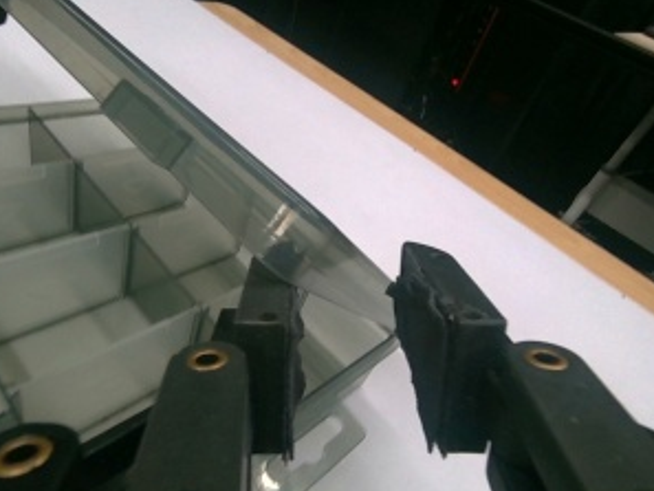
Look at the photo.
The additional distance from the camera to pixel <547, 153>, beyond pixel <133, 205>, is 149 cm.
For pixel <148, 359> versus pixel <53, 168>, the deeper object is pixel <53, 168>.
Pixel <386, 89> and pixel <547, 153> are 64 cm apart.
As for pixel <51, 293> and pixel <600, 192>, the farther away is pixel <600, 192>.
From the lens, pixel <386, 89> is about 157 cm away.
